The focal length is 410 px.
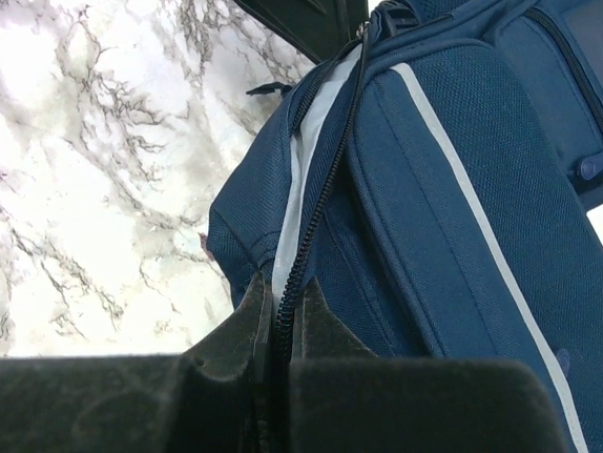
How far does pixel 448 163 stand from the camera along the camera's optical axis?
0.193 meters

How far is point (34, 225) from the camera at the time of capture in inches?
14.52

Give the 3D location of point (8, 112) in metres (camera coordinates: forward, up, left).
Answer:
(0.388, 0.107, 0.276)

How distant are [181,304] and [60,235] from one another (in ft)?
0.412

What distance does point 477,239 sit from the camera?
0.185 m

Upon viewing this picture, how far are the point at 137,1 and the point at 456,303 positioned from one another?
42.3cm

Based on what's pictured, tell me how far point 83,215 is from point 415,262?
0.317 m

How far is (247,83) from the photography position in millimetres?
400

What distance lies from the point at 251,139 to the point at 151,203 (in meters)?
0.109

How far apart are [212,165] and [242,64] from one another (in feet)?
0.351

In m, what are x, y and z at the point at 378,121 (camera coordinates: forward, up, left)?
(0.188, 0.048, -0.035)

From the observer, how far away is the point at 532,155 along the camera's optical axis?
215mm

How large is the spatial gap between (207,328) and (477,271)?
0.810 ft

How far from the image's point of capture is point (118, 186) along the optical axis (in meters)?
0.378

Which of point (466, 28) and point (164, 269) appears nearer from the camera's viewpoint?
point (466, 28)

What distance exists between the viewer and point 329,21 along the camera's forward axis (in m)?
0.220

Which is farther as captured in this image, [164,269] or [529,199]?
[164,269]

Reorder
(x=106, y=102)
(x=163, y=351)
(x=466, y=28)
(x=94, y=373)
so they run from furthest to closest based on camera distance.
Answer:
1. (x=106, y=102)
2. (x=163, y=351)
3. (x=466, y=28)
4. (x=94, y=373)

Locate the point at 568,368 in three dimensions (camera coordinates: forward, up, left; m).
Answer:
(0.205, -0.072, -0.137)

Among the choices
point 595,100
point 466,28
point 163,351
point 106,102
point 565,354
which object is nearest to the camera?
point 565,354

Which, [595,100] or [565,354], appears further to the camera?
[595,100]

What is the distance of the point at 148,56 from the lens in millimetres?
403

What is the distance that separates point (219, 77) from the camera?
401mm
